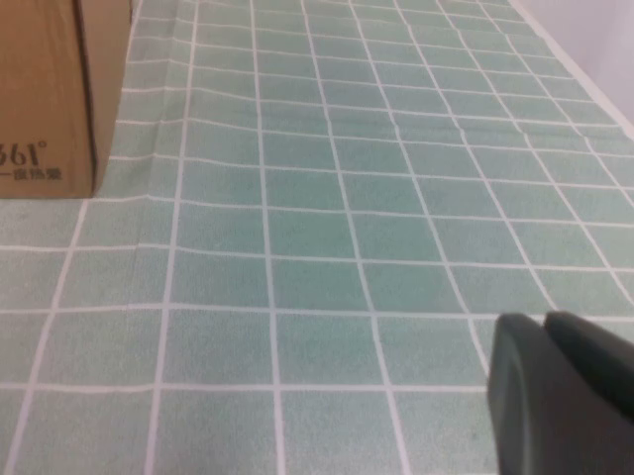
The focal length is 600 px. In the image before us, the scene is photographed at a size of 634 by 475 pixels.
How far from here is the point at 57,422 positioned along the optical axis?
22.9cm

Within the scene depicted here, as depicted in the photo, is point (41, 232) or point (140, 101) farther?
point (140, 101)

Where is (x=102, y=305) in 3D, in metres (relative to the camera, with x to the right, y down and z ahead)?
(-0.096, 0.025, 0.272)

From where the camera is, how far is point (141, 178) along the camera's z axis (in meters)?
0.342

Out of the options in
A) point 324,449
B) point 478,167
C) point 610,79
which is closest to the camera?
point 324,449

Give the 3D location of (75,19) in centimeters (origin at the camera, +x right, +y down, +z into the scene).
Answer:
(-10.1, -9.8, 25.6)

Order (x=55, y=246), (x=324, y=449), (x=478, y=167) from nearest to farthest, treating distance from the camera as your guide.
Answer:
(x=324, y=449)
(x=55, y=246)
(x=478, y=167)

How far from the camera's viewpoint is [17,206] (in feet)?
1.018

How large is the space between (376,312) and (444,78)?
0.878ft

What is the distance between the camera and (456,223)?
352mm

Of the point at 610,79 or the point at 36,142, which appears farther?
the point at 610,79

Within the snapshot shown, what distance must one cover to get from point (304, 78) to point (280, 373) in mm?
269

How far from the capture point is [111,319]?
0.268m

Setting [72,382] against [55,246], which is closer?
[72,382]

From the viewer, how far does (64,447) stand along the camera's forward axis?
22.2 cm

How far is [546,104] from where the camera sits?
1.565ft

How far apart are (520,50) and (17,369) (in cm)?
48.7

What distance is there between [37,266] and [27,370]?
0.059 meters

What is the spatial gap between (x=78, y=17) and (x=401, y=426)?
0.725ft

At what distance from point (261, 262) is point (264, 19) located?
30.3cm

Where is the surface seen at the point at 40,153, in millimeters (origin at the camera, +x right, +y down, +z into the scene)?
(-131, -46, 288)

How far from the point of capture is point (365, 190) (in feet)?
1.191

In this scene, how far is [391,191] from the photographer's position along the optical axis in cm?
36.6
